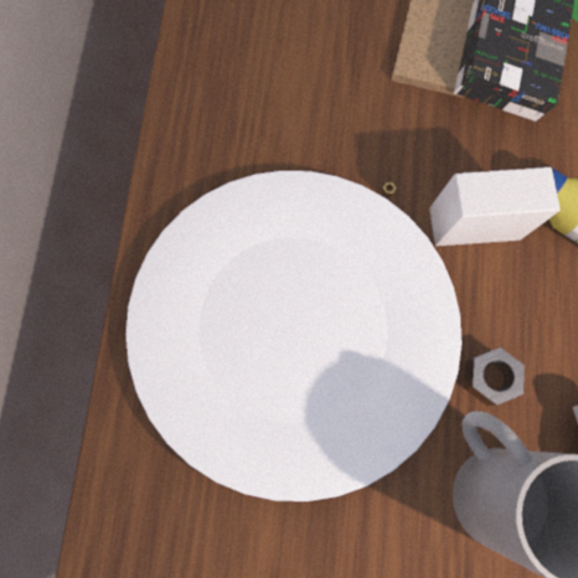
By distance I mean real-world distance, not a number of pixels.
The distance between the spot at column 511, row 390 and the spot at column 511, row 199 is 6 inches.
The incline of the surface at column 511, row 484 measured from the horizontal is 90 deg.
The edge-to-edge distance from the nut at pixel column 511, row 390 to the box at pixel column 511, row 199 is 4 inches.
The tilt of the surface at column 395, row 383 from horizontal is 16 deg.
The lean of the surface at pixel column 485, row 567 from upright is 90 deg.
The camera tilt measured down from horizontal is 76 deg.
